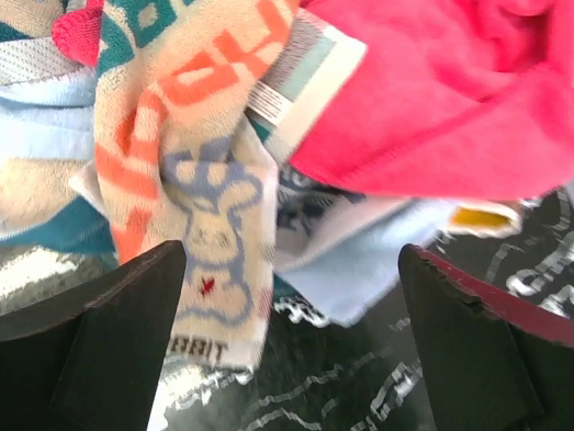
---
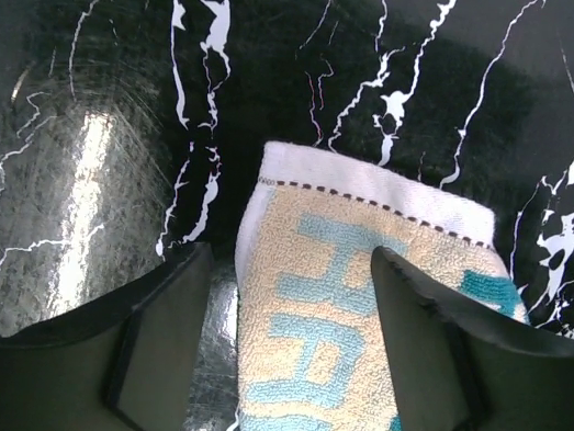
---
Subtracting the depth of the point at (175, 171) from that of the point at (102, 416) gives -7.6 centimeters.
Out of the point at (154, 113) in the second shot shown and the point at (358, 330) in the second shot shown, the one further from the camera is the point at (358, 330) in the second shot shown.
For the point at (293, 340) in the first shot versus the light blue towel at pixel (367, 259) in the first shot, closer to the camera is the light blue towel at pixel (367, 259) in the first shot.
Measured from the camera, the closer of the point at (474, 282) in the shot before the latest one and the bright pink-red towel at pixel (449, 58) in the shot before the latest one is the point at (474, 282) in the shot before the latest one.
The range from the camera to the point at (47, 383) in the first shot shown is 7.0 centimeters.
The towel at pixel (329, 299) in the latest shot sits 15.4 centimeters from the camera.
